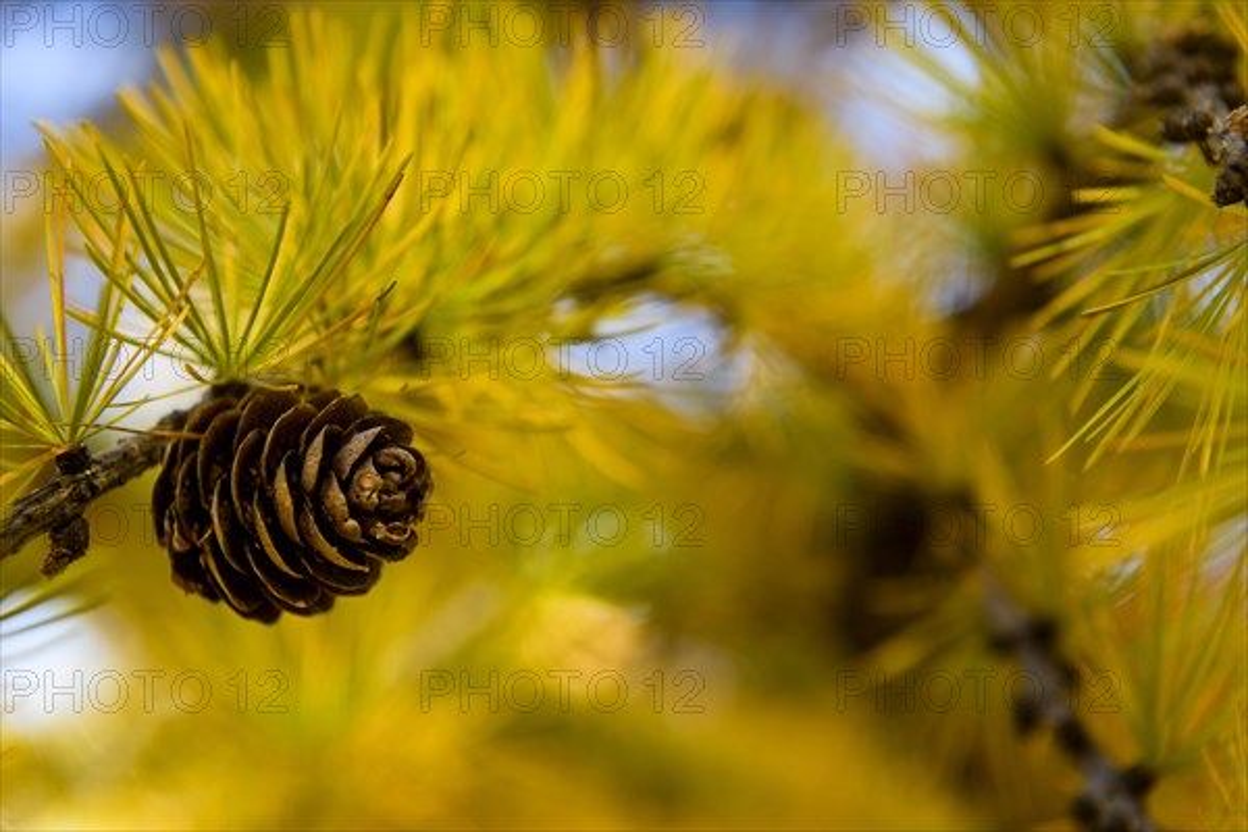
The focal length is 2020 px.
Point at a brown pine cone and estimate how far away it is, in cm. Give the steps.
Pixel: (288, 500)
Edges: (157, 523), (429, 475)
Apparent size = √((429 - 157)² + (523 - 475)²) = 276 px
True size ≈ 2.9 cm
Depth = focal length × true size / apparent size = 2020 × 2.9 / 276 = 21.2 cm
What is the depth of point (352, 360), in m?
0.230
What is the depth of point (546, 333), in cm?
25.4
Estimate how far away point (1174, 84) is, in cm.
24.8
